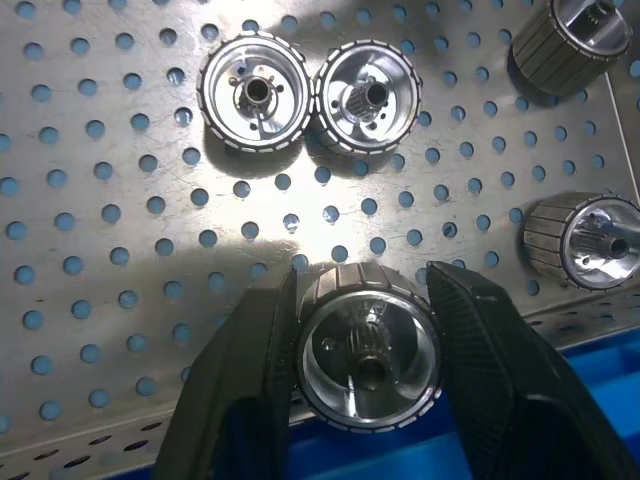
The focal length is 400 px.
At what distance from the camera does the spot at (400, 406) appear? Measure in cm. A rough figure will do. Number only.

9

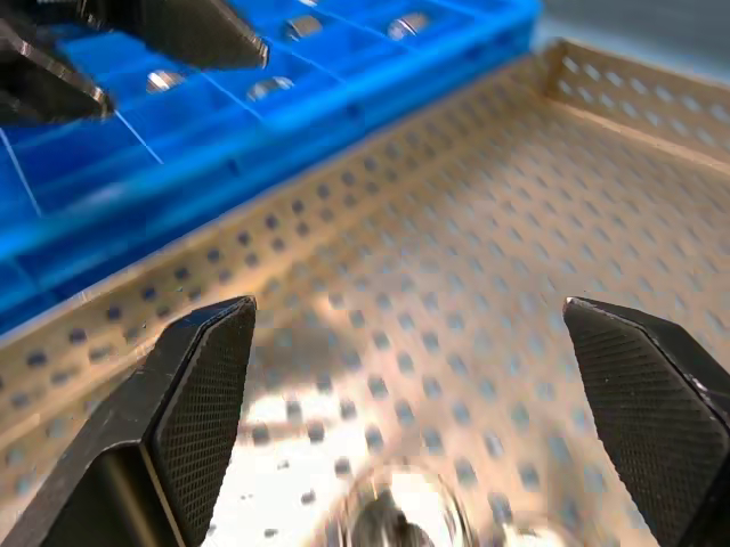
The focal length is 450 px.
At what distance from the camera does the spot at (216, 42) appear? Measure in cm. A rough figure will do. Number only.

15

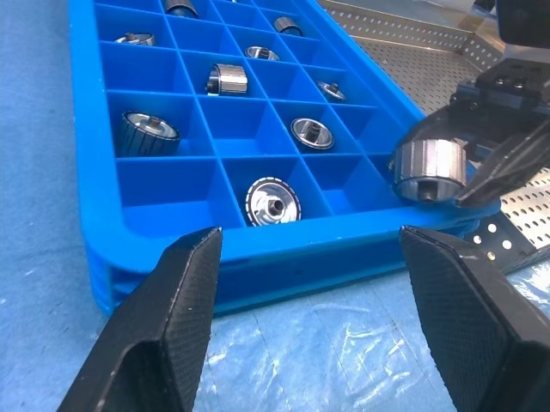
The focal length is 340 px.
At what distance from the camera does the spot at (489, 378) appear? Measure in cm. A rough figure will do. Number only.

6

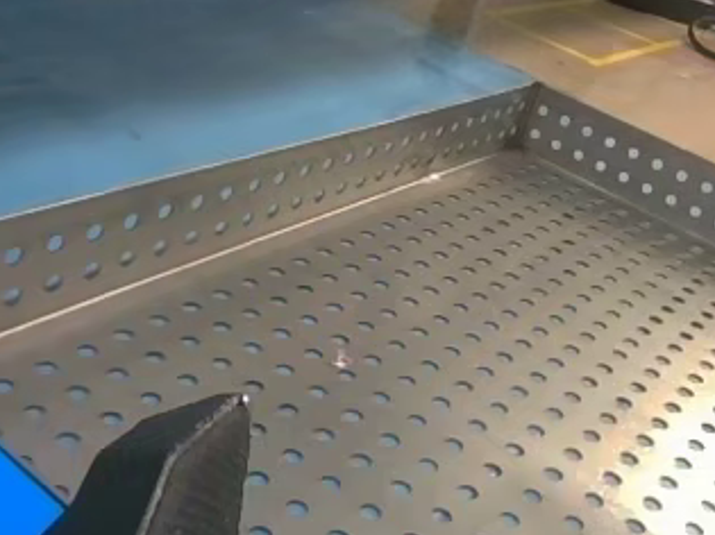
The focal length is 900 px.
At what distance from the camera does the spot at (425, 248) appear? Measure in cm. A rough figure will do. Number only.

39

